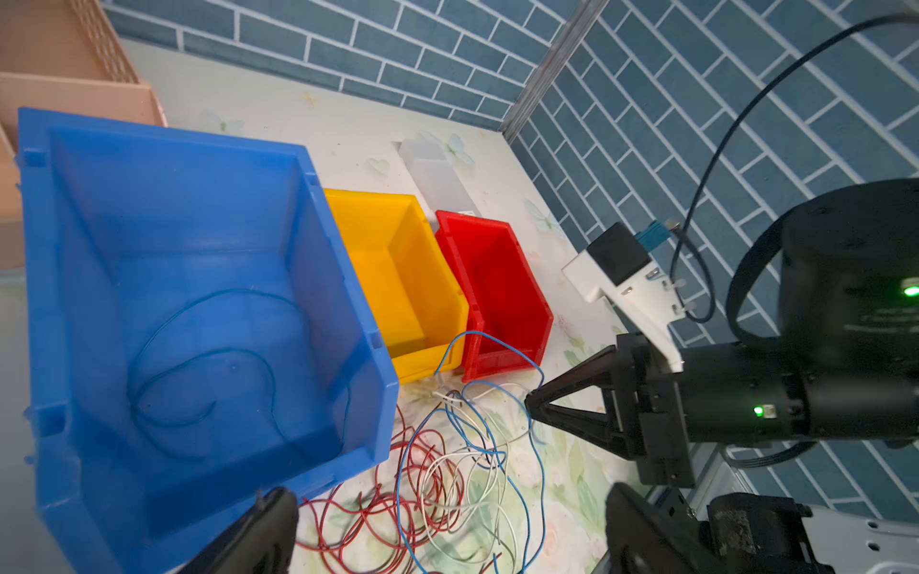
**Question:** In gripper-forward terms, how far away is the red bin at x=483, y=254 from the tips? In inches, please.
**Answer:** 14.5

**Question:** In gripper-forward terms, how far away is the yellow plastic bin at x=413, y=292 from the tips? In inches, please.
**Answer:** 10.9

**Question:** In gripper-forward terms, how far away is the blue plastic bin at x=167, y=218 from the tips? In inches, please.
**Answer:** 7.4

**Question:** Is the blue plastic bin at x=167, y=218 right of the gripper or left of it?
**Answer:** left

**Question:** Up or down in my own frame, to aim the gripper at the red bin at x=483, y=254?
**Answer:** down

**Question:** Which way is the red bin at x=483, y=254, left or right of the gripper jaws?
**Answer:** right

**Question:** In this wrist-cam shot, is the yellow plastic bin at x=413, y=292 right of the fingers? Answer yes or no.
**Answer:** no

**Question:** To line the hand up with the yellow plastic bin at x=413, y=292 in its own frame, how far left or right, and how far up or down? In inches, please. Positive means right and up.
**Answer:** (-1.6, -2.6)

